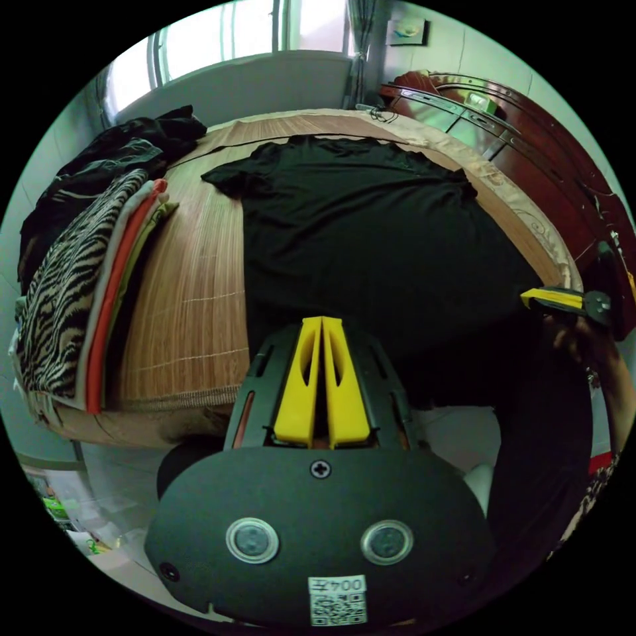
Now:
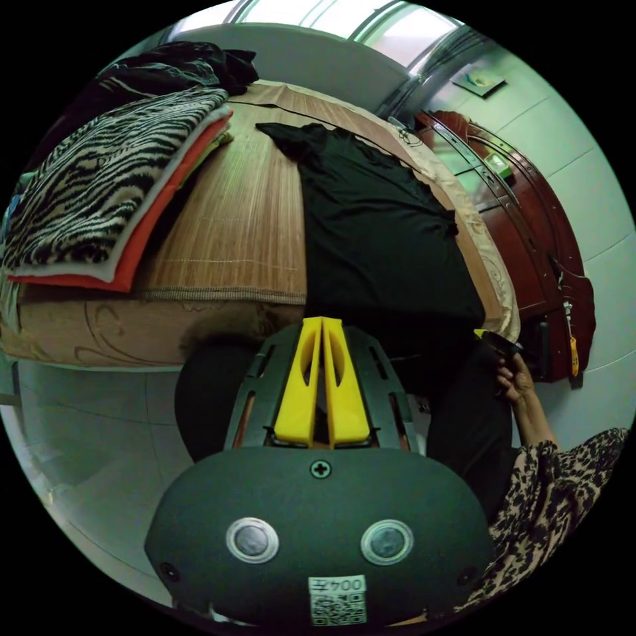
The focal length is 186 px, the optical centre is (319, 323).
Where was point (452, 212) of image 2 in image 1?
[461, 171]
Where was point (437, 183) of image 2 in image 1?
[431, 147]
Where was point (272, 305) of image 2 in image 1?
[213, 407]
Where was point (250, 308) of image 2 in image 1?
[196, 412]
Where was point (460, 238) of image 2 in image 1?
[482, 199]
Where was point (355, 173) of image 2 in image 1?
[317, 176]
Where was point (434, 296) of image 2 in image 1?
[472, 301]
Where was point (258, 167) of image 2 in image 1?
[197, 228]
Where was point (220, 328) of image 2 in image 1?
[183, 432]
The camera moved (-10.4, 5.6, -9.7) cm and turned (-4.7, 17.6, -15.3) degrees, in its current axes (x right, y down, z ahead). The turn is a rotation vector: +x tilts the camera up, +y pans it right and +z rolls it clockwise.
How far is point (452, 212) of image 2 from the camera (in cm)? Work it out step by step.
In image 1: (461, 171)
Lens distortion: too large to triangulate
Depth: about 59.2 cm
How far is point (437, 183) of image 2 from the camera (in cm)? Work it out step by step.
In image 1: (431, 147)
Lens distortion: too large to triangulate
Depth: about 74.8 cm
